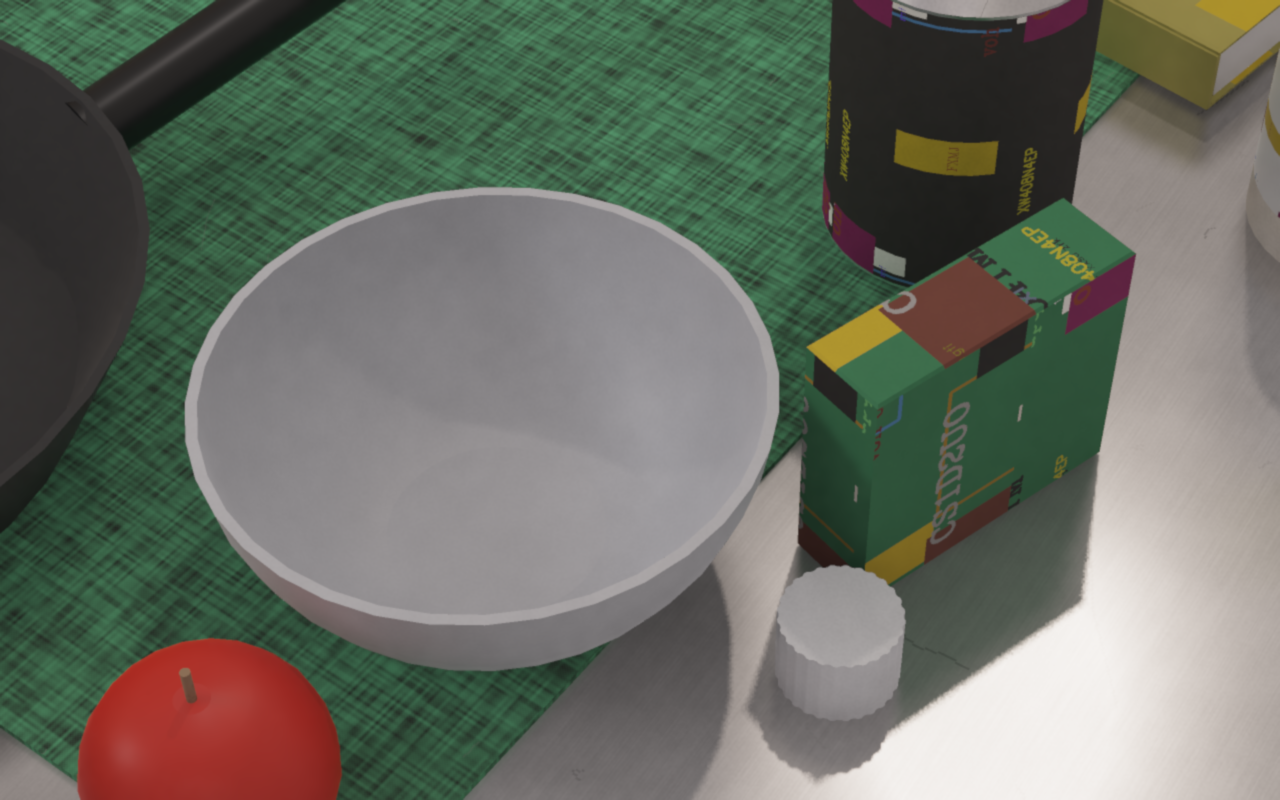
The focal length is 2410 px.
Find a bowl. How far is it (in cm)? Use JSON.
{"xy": [483, 424], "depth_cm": 66.7}
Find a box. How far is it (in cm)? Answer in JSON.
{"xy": [961, 394], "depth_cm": 59.6}
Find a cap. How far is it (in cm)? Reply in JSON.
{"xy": [839, 642], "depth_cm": 59.6}
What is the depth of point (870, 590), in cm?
60.6
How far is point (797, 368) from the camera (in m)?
0.687
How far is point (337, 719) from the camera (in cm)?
60.8
